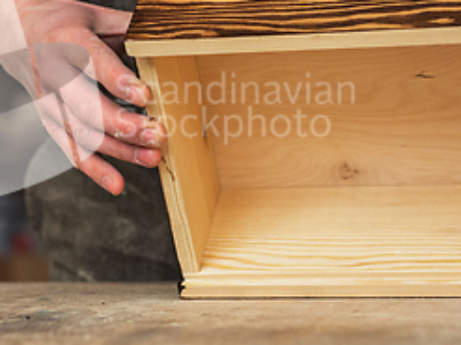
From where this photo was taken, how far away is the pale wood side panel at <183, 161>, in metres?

Approximately 1.088m.

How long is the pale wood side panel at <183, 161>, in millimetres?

Somewhere around 167mm.

